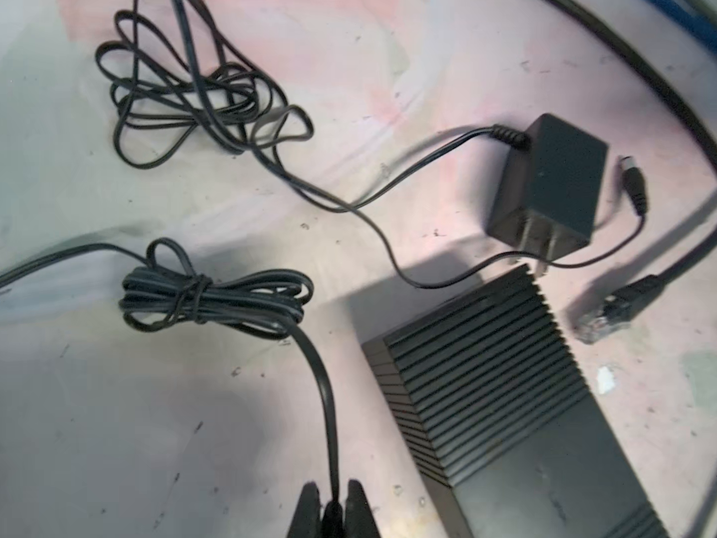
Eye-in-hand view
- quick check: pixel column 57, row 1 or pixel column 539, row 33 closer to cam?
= pixel column 57, row 1
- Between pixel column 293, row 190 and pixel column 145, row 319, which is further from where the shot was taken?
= pixel column 293, row 190
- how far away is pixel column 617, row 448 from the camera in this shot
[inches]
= 4.9
